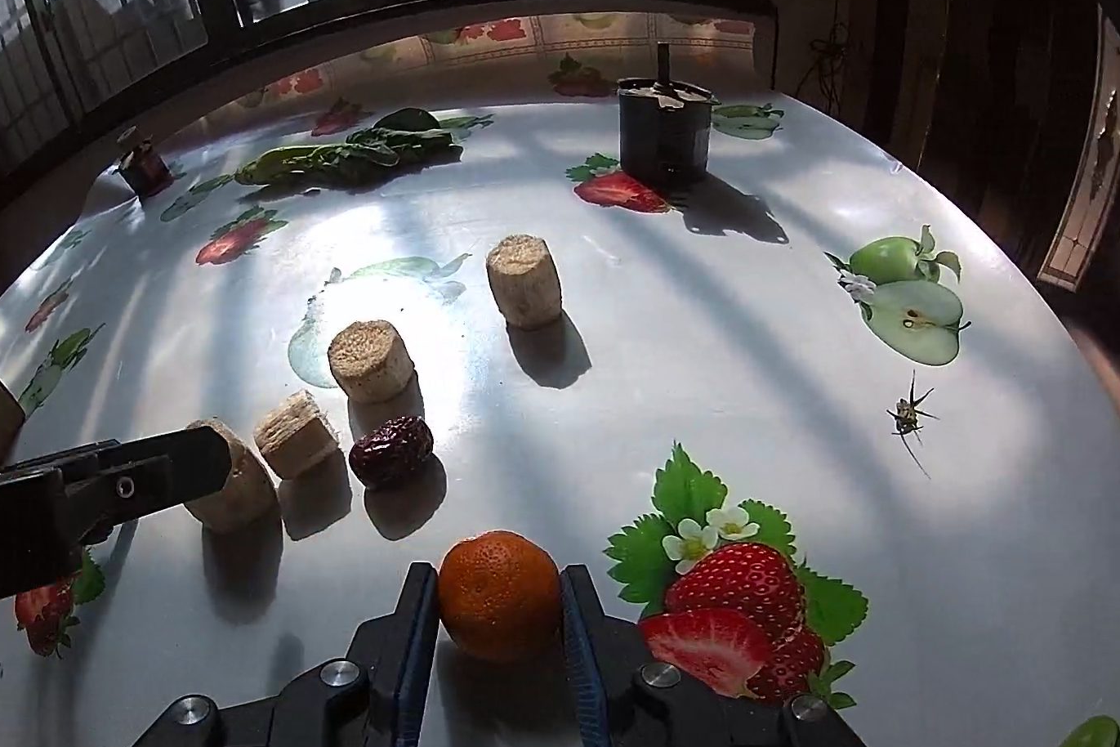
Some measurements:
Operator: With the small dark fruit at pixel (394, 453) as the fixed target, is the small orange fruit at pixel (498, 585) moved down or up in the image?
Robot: up
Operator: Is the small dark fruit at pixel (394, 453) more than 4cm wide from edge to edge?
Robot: No
